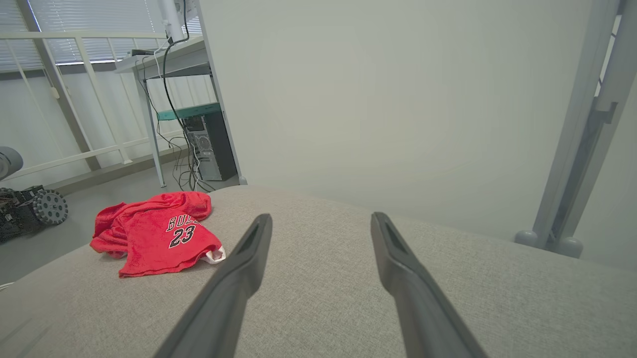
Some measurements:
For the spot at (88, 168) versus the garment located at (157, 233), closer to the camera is the garment located at (157, 233).
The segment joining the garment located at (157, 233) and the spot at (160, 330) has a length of 16 centimetres.
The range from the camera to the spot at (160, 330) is 22 centimetres.
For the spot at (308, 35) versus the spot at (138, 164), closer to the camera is the spot at (308, 35).
